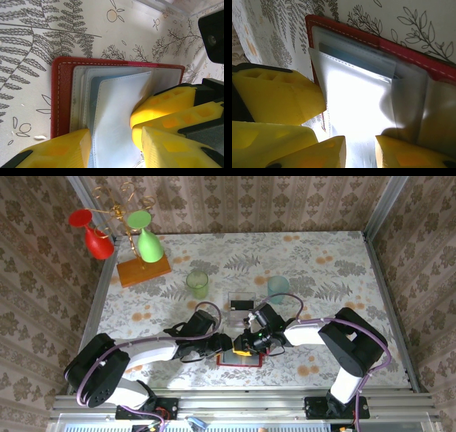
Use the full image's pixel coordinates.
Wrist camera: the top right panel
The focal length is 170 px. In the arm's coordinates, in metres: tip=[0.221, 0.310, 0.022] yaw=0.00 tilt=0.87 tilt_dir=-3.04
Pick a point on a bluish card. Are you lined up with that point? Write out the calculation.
Bluish card: pixel (349, 57)
Where the gripper would land, going straight down: (372, 135)
Offset right in the image ≈ -0.017 m
Offset up in the image ≈ 0.043 m
Image right, in the arm's axes = (cos(yaw), sin(yaw)) = (cos(0.00), sin(0.00)) = (1.000, 0.000)
Image up, in the arm's axes = (-sin(yaw), cos(yaw)) = (0.000, 1.000)
Move = offset right × image right + offset up × image up = -0.017 × (1.000, 0.000) + 0.043 × (0.000, 1.000) = (-0.017, 0.043) m
Target = tip + move = (0.221, 0.310) + (-0.017, 0.043) = (0.204, 0.353) m
Length of the move = √((-0.017)² + 0.043²) = 0.046 m
Lined up (within 0.02 m)? 0.046 ≥ 0.02, so no
